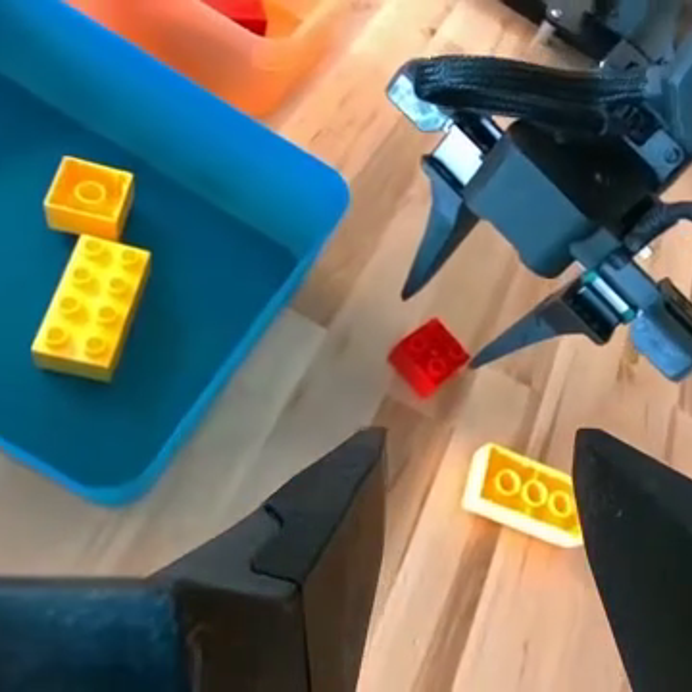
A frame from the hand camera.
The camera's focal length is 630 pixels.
how wide would u say the red block seen at column 427, row 356 is
A. 6.1 centimetres
B. 1.1 centimetres
C. 1.9 centimetres
D. 3.4 centimetres

D

What's the overall length of the yellow-orange studded plastic brick seen at column 91, row 314?
A. 6.6 centimetres
B. 3.3 centimetres

A

Which one is more in the foreground, the red block seen at column 427, row 356 or the yellow-orange studded plastic brick seen at column 91, row 314?
A. the red block
B. the yellow-orange studded plastic brick

B

